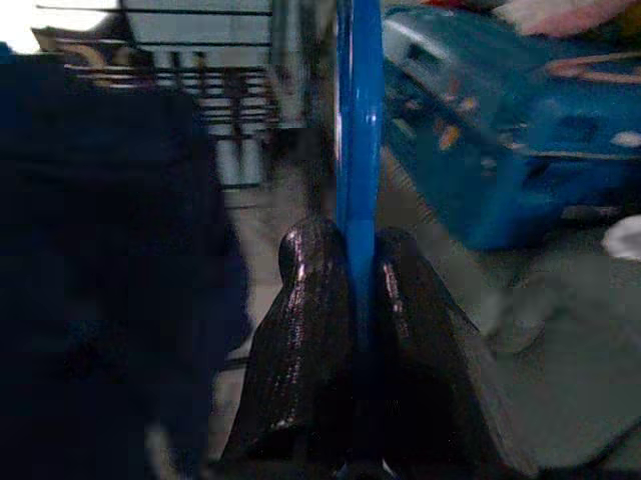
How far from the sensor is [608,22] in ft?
2.064

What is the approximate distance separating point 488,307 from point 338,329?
22.92 inches

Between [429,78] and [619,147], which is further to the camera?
[429,78]

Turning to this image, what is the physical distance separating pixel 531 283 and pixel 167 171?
467mm

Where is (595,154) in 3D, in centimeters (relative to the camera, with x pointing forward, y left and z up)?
(50.1, -33.9, 9.9)

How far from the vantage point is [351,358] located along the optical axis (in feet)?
0.201

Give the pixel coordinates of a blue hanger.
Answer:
(357, 119)

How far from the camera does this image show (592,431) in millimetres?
497

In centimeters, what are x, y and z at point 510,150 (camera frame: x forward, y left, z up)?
(49.7, -23.2, 10.3)

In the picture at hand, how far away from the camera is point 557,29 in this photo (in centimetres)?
60.2

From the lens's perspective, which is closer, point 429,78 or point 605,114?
point 605,114

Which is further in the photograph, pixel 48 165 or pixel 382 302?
pixel 48 165

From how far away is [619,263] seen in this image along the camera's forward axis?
44.1 cm

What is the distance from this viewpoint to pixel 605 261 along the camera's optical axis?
0.451 meters

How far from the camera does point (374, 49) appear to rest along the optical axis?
0.076 meters

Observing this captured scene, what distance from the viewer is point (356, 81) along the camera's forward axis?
0.075 metres

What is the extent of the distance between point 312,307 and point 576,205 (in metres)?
0.596

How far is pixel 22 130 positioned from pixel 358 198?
0.197m
